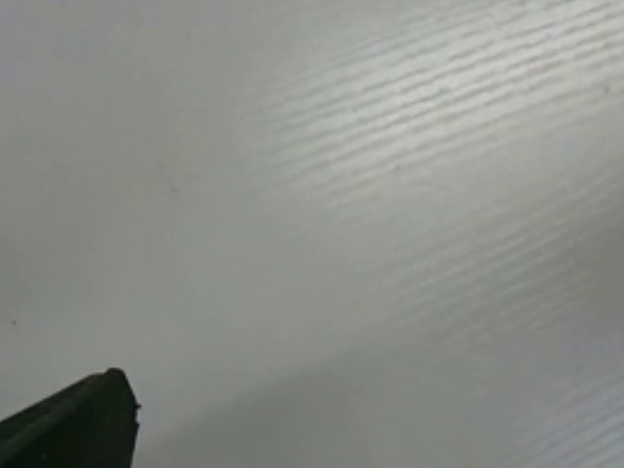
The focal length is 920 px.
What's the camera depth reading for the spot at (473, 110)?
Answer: That's 28.2 centimeters.
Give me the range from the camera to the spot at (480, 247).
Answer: About 28.3 centimeters.
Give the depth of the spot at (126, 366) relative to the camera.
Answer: Maybe 27.1 centimeters.
